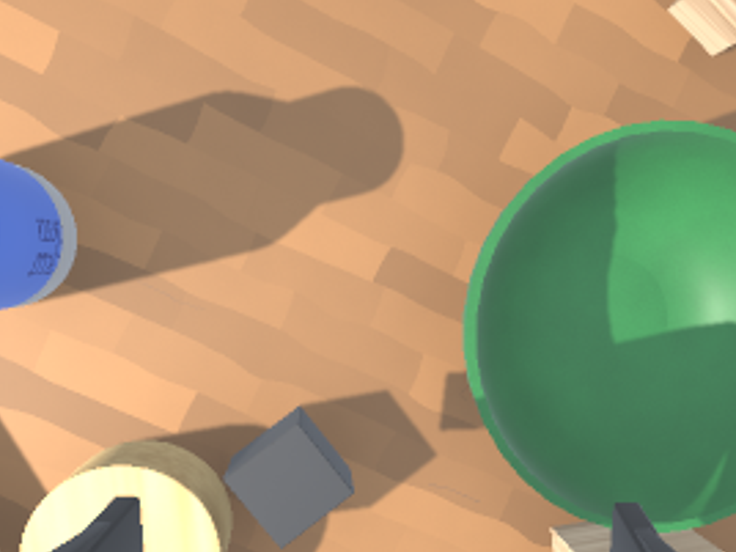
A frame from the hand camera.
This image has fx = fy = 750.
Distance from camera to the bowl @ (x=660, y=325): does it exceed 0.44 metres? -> no
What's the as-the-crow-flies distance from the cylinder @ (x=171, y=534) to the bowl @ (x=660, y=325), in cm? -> 18 centimetres
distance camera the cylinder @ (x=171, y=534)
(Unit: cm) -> 23 centimetres
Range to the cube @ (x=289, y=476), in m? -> 0.23 metres
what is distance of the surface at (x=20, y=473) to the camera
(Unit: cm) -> 26 centimetres
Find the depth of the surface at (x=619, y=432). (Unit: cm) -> 26 centimetres
